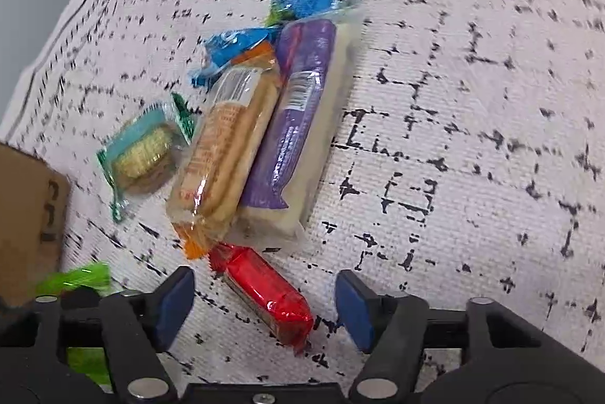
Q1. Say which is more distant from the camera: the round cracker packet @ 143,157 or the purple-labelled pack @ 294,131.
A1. the round cracker packet

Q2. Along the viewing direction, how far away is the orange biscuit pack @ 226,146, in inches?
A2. 6.9 in

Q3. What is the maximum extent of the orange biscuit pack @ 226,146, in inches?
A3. 4.0 in

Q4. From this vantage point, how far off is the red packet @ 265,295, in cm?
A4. 15.7 cm

